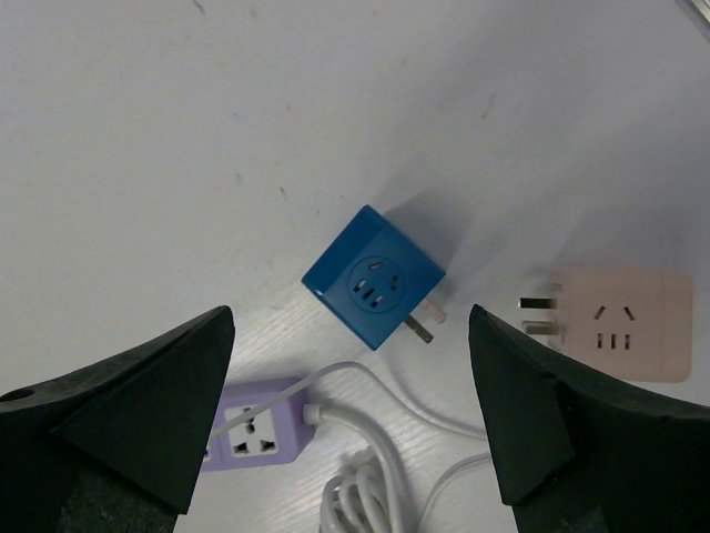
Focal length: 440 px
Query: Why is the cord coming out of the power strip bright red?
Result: The cord coming out of the power strip is actually white.
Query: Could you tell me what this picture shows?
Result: A robot's dark gripper fingers hover over a pale, scuffed surface with a blue plug adapter, a pink plug adapter, and a purple power strip with white cords.
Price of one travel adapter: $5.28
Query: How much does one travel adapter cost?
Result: One travel adapter costs $5.28.
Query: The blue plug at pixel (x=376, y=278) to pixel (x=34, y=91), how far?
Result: 0.331 meters
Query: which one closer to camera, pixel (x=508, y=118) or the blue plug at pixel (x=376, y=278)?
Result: the blue plug at pixel (x=376, y=278)
